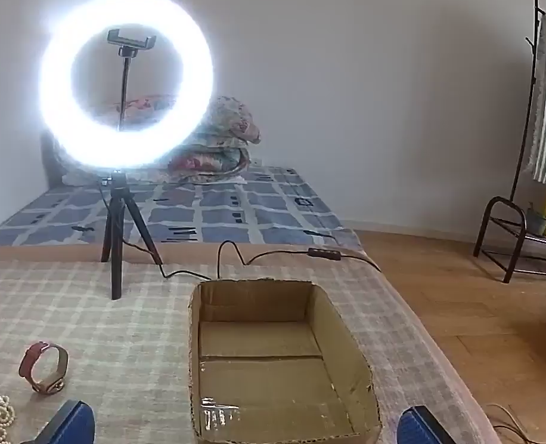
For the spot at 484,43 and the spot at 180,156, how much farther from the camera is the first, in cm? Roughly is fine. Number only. 41
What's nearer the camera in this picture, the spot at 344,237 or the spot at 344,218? spot at 344,237
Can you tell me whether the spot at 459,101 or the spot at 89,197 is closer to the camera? spot at 89,197
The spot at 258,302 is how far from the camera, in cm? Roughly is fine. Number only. 50
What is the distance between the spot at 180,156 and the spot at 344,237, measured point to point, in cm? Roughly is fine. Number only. 68
